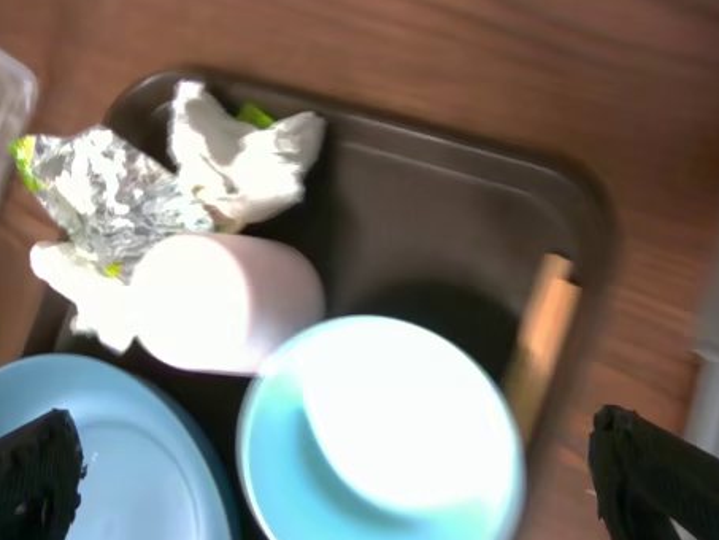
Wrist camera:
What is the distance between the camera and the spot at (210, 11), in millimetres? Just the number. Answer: 324
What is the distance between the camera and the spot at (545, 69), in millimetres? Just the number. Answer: 280
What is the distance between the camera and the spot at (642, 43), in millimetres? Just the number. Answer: 272
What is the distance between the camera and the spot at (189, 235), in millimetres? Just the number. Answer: 218
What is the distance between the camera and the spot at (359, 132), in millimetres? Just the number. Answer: 291
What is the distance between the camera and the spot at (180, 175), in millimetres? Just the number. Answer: 278
